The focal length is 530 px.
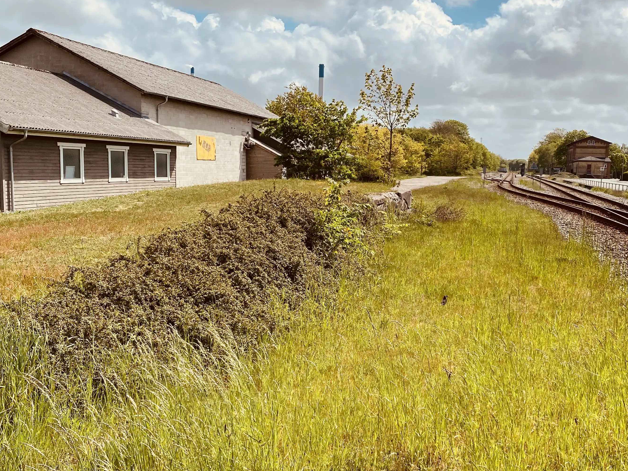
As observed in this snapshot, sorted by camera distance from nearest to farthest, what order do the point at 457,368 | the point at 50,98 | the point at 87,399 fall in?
1. the point at 87,399
2. the point at 457,368
3. the point at 50,98

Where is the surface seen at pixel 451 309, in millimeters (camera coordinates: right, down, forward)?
(2001, 1082, 7621)

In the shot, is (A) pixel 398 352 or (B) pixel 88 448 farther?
(A) pixel 398 352

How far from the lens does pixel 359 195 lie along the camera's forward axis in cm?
1344

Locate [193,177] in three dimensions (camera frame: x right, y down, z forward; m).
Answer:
(-7.53, -3.61, 34.22)

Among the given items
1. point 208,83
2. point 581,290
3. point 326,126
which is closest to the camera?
point 581,290

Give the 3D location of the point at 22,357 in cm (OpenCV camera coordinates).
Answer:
(-238, 101, 447)

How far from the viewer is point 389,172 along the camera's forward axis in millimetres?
37695

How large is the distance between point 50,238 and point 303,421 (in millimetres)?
10845

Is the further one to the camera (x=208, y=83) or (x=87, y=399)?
(x=208, y=83)

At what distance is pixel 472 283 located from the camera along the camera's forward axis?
922 cm

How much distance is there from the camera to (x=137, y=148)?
89.8ft

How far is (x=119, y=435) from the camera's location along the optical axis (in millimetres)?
3703

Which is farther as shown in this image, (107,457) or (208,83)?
(208,83)

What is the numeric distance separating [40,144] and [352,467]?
2141 cm

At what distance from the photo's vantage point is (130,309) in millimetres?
5333

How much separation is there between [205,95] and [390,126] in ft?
44.2

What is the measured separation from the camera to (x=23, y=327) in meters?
4.72

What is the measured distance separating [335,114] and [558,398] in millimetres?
35370

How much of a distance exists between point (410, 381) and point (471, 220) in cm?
1423

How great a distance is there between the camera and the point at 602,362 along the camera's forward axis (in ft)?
17.0

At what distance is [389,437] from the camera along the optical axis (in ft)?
12.8

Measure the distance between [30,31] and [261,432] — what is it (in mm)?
34882
